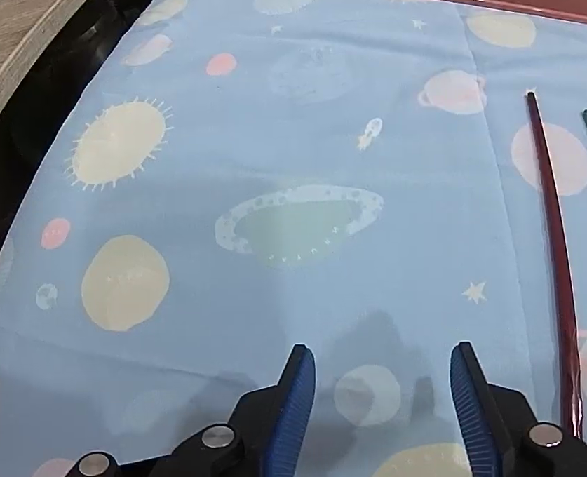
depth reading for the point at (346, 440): 145 mm
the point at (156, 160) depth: 223 mm
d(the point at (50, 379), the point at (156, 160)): 124 mm
